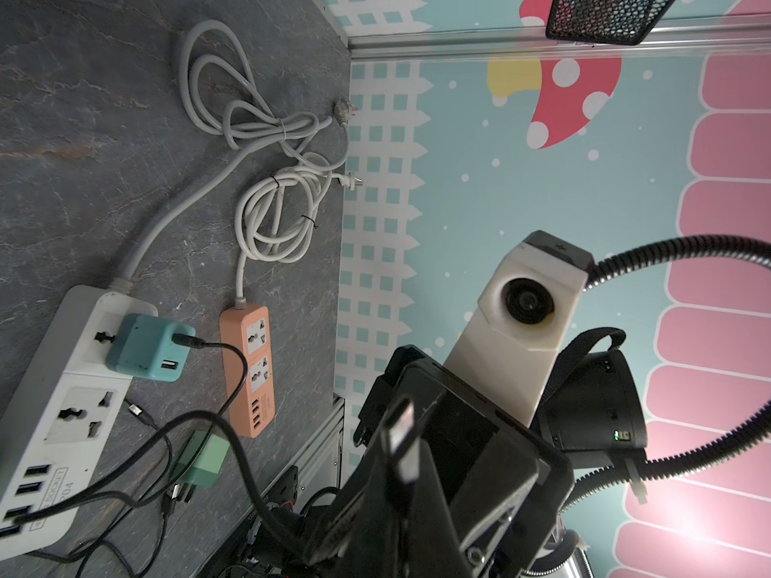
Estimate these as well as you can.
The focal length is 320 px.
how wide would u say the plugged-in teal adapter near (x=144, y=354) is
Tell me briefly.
It's about 5.3 cm across.
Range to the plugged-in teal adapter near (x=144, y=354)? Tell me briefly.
I'd estimate 22.7 cm.
